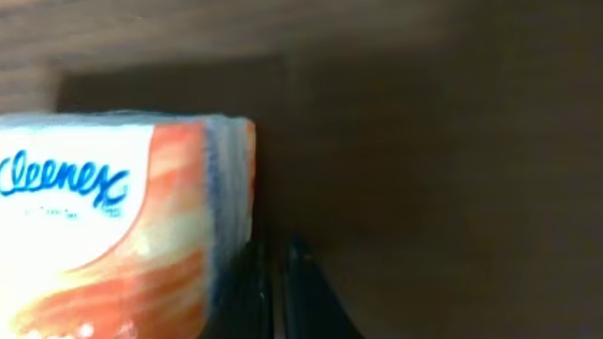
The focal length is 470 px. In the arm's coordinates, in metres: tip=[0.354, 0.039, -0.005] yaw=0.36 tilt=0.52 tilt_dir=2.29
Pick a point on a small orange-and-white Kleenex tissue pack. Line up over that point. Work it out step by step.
Small orange-and-white Kleenex tissue pack: at (106, 196)
Going straight down, the gripper lands at: (270, 266)
Offset right in the image ≈ -0.020 m
Offset up in the image ≈ 0.019 m
Image right, in the arm's axes = (cos(yaw), sin(yaw)) = (cos(0.36), sin(0.36)) = (0.936, 0.352)
Image up, in the arm's axes = (-sin(yaw), cos(yaw)) = (-0.352, 0.936)
Move = offset right × image right + offset up × image up = -0.020 × (0.936, 0.352) + 0.019 × (-0.352, 0.936) = (-0.025, 0.011) m
New position = tip + move = (0.354, 0.039) + (-0.025, 0.011) = (0.329, 0.050) m
Length of the move = √((-0.025)² + 0.011²) = 0.027 m
Lined up already (within 0.02 m)? 0.027 ≥ 0.02, so no
